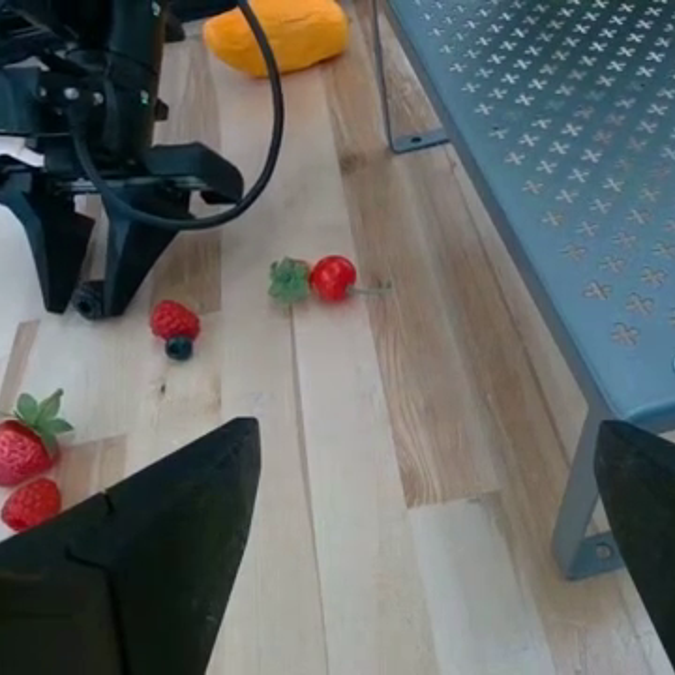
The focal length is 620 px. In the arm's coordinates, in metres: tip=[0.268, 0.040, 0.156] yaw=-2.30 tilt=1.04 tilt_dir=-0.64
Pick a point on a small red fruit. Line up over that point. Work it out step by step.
Small red fruit: pixel (330, 282)
Spot straight below the gripper: (463, 650)
Offset right in the image ≈ -0.058 m
Offset up in the image ≈ 0.188 m
Image right, in the arm's axes = (cos(yaw), sin(yaw)) = (cos(-2.30), sin(-2.30)) = (-0.666, -0.746)
Image up, in the arm's axes = (-sin(yaw), cos(yaw)) = (0.746, -0.666)
Move = offset right × image right + offset up × image up = -0.058 × (-0.666, -0.746) + 0.188 × (0.746, -0.666) = (0.179, -0.082) m
New position = tip + move = (0.268, 0.040) + (0.179, -0.082) = (0.447, -0.042) m
Distance to move = √(0.179² + (-0.082)²) = 0.197 m
Already lined up (within 0.02 m)? 0.197 ≥ 0.02, so no
